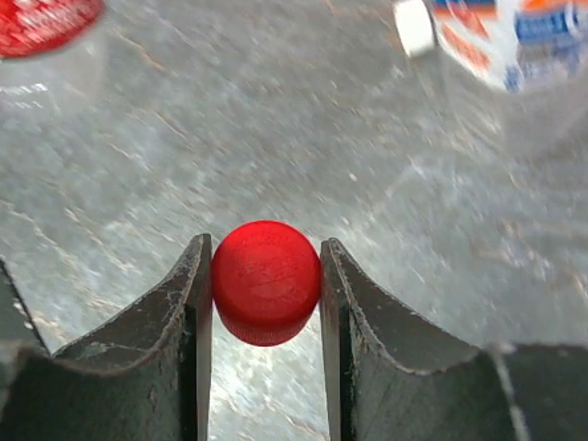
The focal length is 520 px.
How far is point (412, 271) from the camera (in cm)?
26.9
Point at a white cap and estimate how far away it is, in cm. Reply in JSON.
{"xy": [413, 20], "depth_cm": 28.6}
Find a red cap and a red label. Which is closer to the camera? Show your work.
Red cap: pixel (266, 267), depth ~ 13.7 cm
Red label: pixel (15, 4), depth ~ 18.6 cm
Comparison: 13.7 < 18.6
Closer: red cap
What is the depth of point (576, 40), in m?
0.168
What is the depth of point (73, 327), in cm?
33.6
